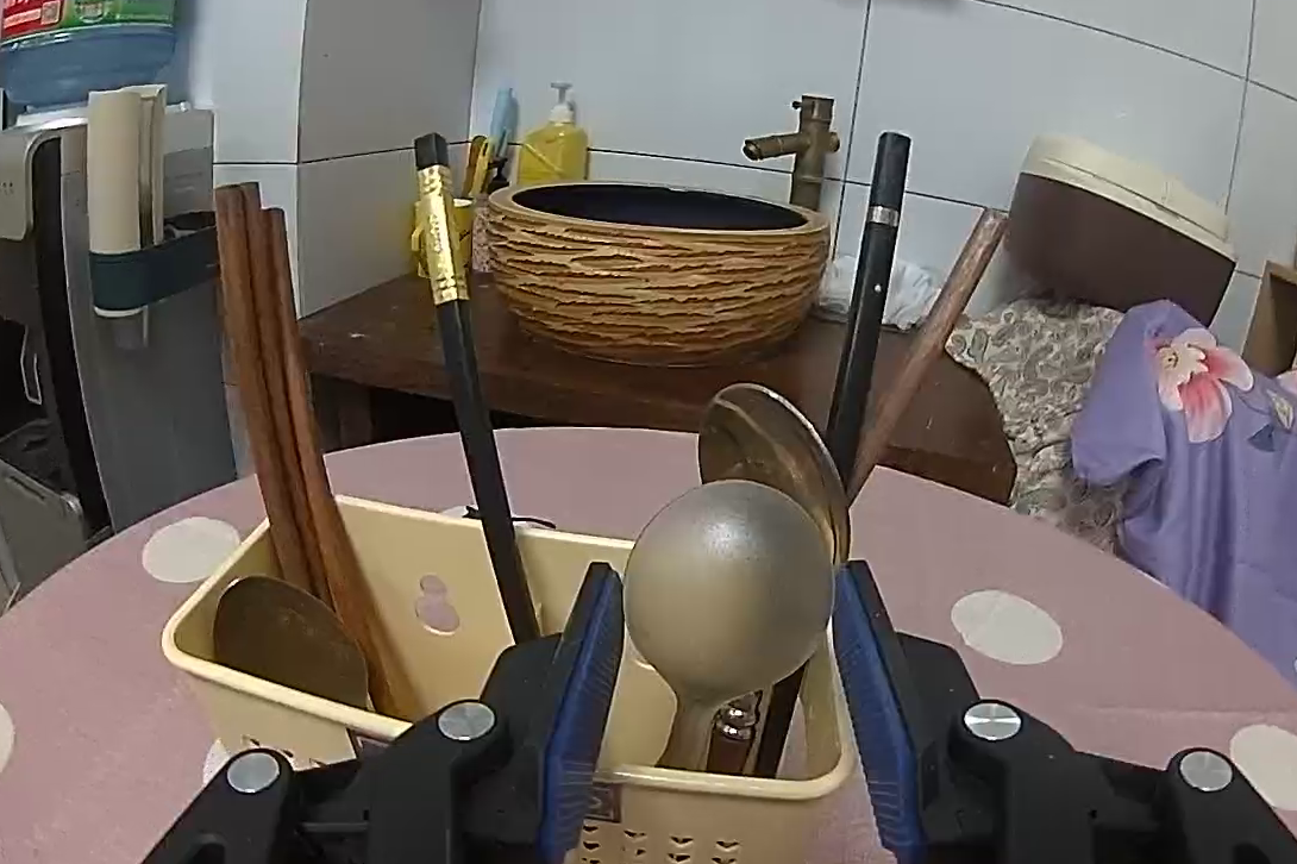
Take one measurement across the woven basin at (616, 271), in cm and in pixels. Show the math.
Real size ≈ 33.5 cm
Edges: (490, 263), (816, 286)
Size in pixels = √((816 - 490)² + (286 - 263)²) = 327 px
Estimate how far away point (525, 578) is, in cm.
16.0
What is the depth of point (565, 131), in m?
0.973
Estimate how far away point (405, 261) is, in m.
0.962
